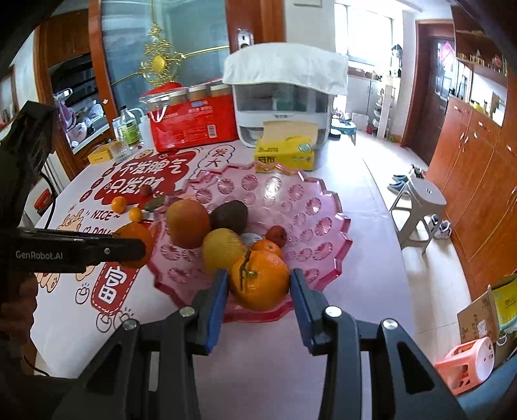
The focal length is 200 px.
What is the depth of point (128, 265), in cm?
14.7
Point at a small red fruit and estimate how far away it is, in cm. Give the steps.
Pixel: (277, 234)
Edges: (268, 229), (287, 240)
Apparent size = sqrt((287 - 268)^2 + (240 - 229)^2) = 22 px
Real size: about 3.1 cm
Distance from the camera = focal length * real size / apparent size = 200 * 3.1 / 22 = 28.2 cm
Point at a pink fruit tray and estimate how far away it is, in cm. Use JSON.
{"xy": [297, 202], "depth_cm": 31.8}
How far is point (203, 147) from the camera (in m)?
0.578
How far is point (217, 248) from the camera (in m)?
0.217
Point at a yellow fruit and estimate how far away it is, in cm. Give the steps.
Pixel: (223, 247)
Edges: (202, 256), (243, 244)
Apparent size = sqrt((243 - 202)^2 + (256 - 244)^2) = 43 px
Real size: about 4.9 cm
Distance from the camera = focal length * real size / apparent size = 200 * 4.9 / 43 = 22.8 cm
